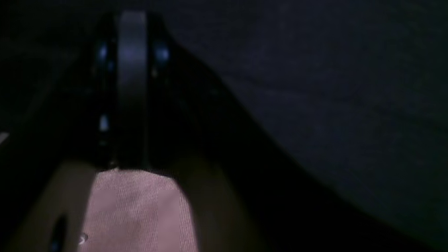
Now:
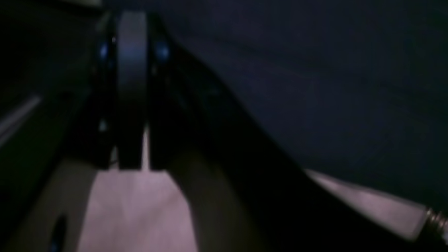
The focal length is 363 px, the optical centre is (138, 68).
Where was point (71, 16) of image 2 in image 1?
[46, 45]
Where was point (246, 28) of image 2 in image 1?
[258, 56]
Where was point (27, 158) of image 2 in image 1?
on the gripper
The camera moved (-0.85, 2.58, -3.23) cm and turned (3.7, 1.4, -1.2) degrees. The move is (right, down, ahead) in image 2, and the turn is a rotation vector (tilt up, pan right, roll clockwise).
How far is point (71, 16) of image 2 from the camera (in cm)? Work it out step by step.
Same point in image 1: (46, 45)
Lens distortion: small
Without the rotation = (46, 45) rotated by (-3.7, -1.4, 1.2) degrees = (37, 66)
Parallax in y = 66 - 16 = 50 px
Pixels from centre = 66 - 68 = -2 px
Depth = (focal length × move down - pixels from centre × move ahead) / parallax = (363 × 2.58 - (-2) × (-3.23)) / 50 = (936.54 - 6.46) / 50 = 930.08 / 50 = 18.6 cm
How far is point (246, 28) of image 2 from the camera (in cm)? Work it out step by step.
Same point in image 1: (258, 56)
Lens distortion: small
Without the rotation = (258, 56) rotated by (-3.7, -1.4, 1.2) degrees = (248, 82)
Parallax in y = 82 - 28 = 54 px
Pixels from centre = 82 - 68 = 14 px
Depth = (focal length × move down - pixels from centre × move ahead) / parallax = (363 × 2.58 - 14 × (-3.23)) / 54 = (936.54 - (-45.22)) / 54 = 981.76 / 54 = 18.2 cm
